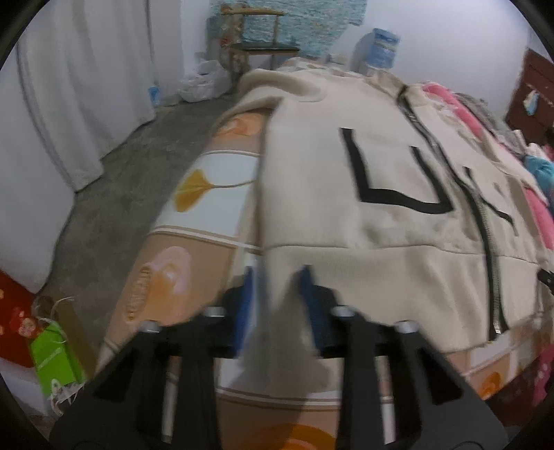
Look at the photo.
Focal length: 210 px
Operator: Give me the depth of the point at (x=336, y=261).
Robot: 12.8 centimetres
Operator: Looking at this photo, what's the depth of the jacket at (x=346, y=277)?
Robot: 12.4 centimetres
Operator: what depth is the point at (x=263, y=83) at
Robot: 31.9 centimetres
Operator: whats closer to the camera the point at (x=314, y=91) or the point at (x=378, y=162)
Robot: The point at (x=378, y=162)
Operator: What's the range from the camera to the point at (x=250, y=387)?
Robot: 9.0 centimetres
Operator: The point at (x=239, y=279) is how far from the jacket at (x=346, y=277)?
Robot: 6.5 centimetres
Operator: depth of the point at (x=239, y=279)
Robot: 12.3 centimetres
Operator: The point at (x=378, y=290) is how far from the camera?
Robot: 12.0 centimetres
